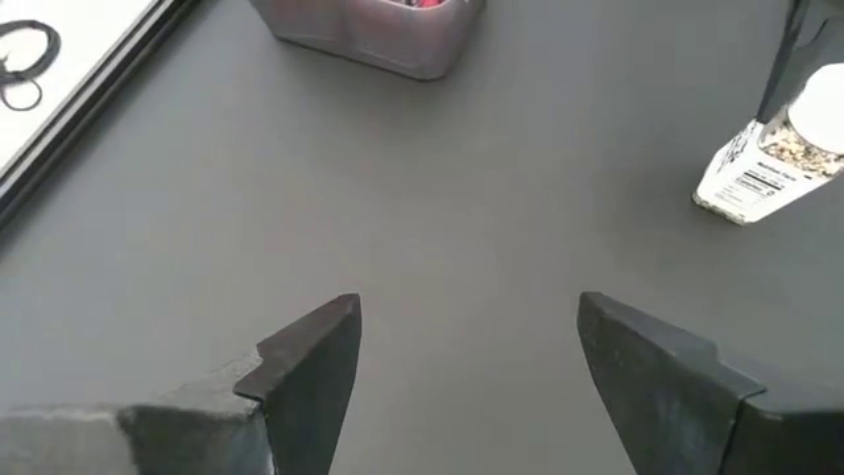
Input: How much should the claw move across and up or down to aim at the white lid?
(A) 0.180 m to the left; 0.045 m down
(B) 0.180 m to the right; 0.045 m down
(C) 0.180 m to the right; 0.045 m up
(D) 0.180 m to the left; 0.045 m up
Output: C
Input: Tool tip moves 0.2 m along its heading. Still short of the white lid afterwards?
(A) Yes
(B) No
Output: B
